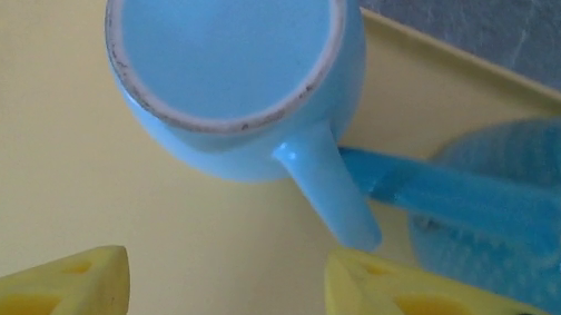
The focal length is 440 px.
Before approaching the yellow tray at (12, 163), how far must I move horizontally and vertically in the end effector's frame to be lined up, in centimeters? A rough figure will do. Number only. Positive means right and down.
[-11, 5]

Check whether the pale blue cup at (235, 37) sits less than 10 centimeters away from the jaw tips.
Yes

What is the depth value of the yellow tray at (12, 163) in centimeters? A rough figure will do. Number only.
22

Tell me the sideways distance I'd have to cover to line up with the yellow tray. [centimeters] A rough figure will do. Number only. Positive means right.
-11

